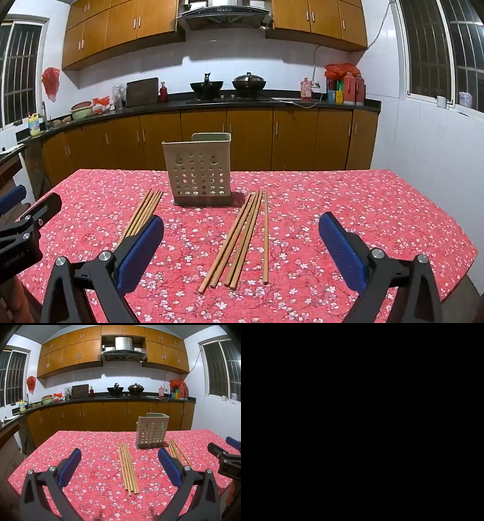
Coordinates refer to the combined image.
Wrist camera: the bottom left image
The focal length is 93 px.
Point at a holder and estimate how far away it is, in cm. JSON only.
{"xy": [152, 430], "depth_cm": 36.2}
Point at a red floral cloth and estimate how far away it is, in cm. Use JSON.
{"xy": [97, 475], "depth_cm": 24.5}
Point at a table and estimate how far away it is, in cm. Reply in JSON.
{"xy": [93, 445], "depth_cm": 41.1}
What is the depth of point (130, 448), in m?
0.391
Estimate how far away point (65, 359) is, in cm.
130.7
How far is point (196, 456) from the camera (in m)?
0.285
